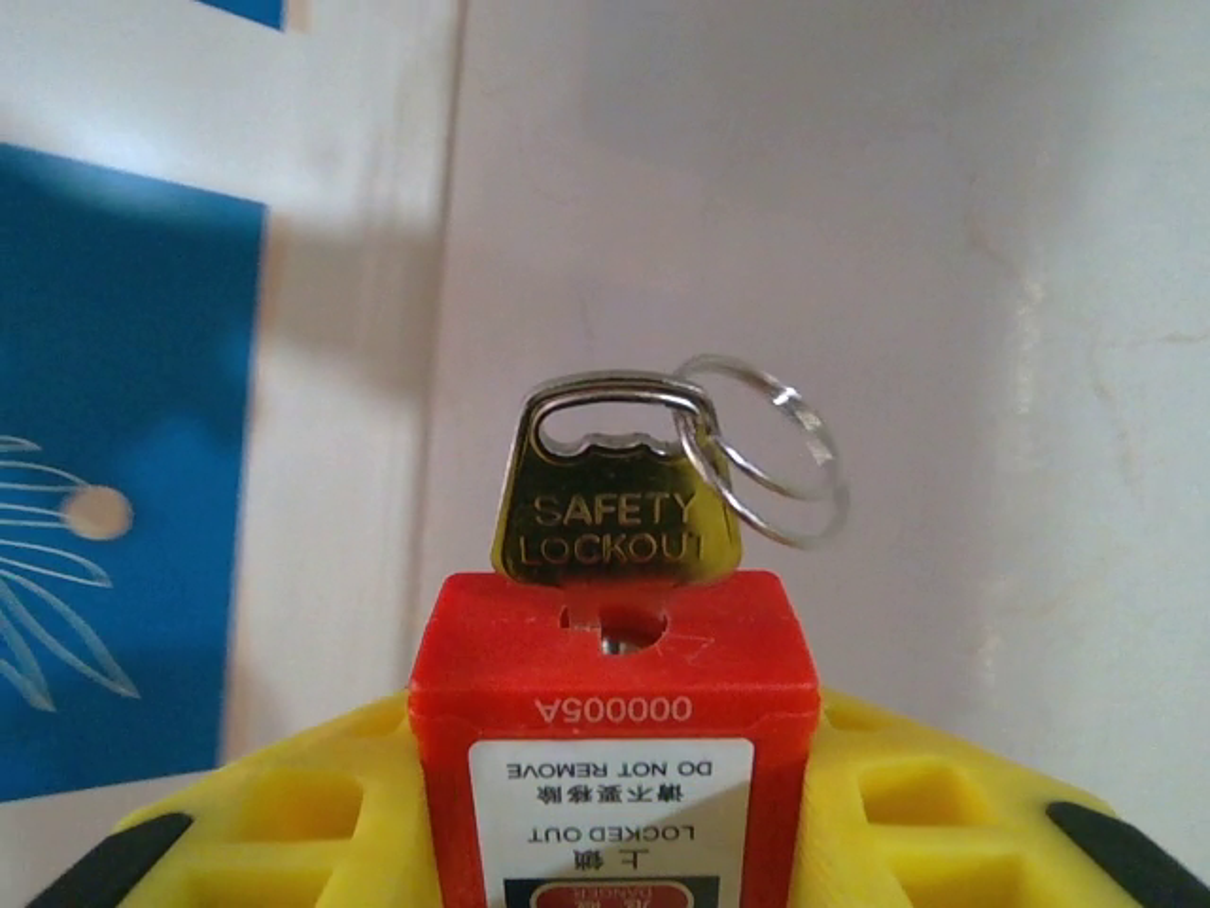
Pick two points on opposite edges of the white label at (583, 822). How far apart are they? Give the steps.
Physical size ≈ 2.6 cm
Edge pixels: (477, 822), (745, 822)
Apparent size = 745 - 477 = 268 px
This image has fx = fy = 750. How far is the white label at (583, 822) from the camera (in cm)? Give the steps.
Depth = focal length * physical size / apparent size = 750 * 2.6 / 268 = 7.3 cm
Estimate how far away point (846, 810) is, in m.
0.064
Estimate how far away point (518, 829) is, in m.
0.071
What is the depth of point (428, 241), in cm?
59.8
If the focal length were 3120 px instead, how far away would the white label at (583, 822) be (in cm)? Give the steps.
Depth = focal length * physical size / apparent size = 3120 * 2.6 / 268 = 30.3 cm
